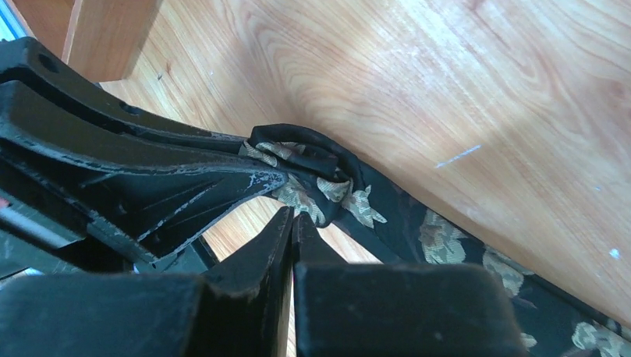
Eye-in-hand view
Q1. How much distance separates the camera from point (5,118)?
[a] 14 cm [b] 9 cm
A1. b

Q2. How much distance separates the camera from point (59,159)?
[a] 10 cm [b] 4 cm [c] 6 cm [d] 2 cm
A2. a

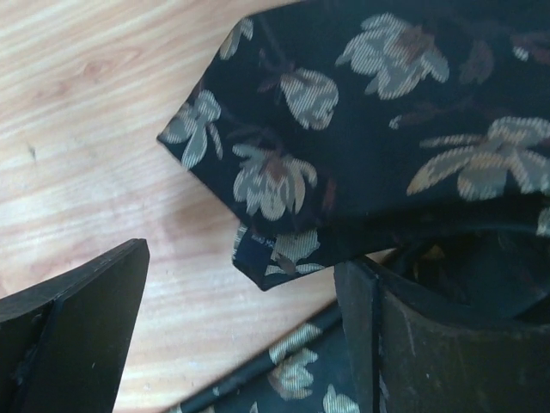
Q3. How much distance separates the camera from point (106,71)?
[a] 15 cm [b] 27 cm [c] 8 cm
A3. a

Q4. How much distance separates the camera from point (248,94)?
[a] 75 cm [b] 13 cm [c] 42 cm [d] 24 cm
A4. b

